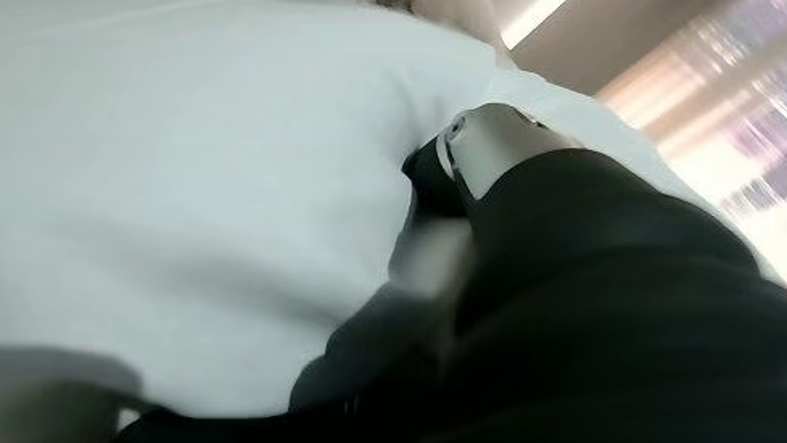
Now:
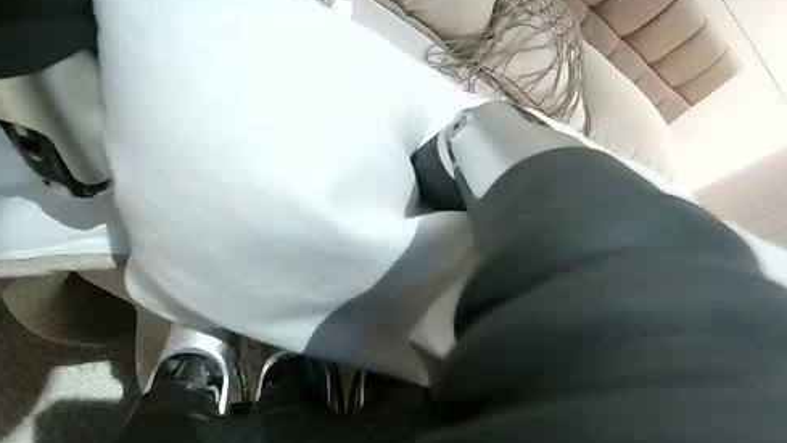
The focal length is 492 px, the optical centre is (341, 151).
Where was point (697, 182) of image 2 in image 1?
[516, 38]
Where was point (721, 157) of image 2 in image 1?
[528, 4]
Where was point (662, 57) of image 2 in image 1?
out of view
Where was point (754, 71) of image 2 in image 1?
out of view
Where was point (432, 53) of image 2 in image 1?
out of view
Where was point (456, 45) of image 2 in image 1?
out of view
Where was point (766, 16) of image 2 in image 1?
out of view
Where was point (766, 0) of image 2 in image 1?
out of view
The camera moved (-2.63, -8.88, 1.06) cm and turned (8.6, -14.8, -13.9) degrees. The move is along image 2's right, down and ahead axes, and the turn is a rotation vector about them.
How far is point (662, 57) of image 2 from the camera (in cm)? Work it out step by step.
Match in image 1: out of view, so can't triangulate
Depth by eye ≈ 153.7 cm
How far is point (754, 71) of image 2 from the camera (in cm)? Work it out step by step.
Match in image 1: out of view, so can't triangulate
Depth by eye ≈ 188.3 cm
